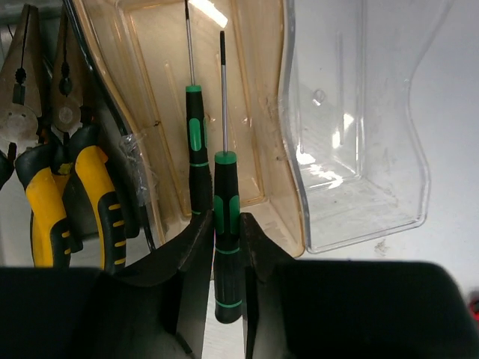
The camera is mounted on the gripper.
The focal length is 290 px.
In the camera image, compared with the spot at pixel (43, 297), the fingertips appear higher.
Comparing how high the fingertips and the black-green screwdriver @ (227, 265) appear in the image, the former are higher.
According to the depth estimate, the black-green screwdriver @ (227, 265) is 14.3 centimeters from the camera.
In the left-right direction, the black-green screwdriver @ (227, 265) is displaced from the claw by 0.1 centimeters right.
